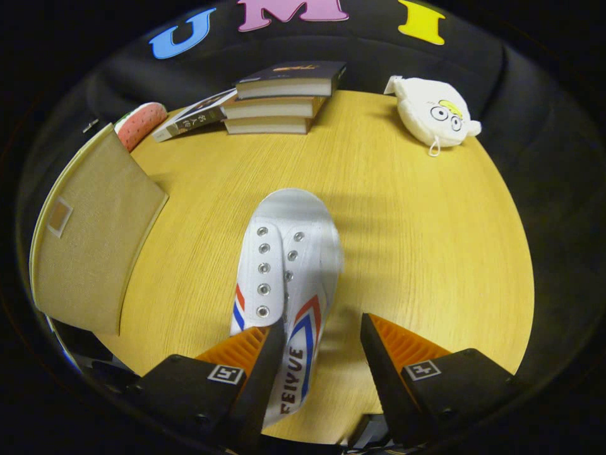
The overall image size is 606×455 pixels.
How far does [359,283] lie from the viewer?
19.2 cm

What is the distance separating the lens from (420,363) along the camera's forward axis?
2.42 inches

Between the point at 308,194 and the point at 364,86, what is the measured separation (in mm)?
628

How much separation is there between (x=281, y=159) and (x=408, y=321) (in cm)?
29.8

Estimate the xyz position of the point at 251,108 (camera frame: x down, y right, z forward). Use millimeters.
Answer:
(-235, -94, 294)

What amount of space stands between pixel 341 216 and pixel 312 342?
0.159m

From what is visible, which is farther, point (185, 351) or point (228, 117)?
point (228, 117)

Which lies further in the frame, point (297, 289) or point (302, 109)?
point (302, 109)

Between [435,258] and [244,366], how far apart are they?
0.215 metres

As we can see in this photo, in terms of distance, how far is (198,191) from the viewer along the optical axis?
0.956 feet

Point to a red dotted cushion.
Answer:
(137, 123)

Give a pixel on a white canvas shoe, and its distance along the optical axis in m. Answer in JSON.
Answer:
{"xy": [291, 253], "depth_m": 0.171}

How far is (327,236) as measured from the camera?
181 mm

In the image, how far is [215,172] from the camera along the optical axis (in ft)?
1.016

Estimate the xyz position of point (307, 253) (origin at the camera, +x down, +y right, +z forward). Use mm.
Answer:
(25, 3, 169)

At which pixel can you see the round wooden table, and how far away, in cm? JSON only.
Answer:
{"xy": [418, 240], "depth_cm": 20.7}

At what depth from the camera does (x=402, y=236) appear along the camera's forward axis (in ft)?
0.700

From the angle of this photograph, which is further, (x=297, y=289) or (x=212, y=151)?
(x=212, y=151)

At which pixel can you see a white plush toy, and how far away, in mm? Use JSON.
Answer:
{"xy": [433, 113], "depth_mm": 240}

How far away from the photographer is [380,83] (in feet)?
1.628

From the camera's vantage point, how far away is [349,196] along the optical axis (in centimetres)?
25.0
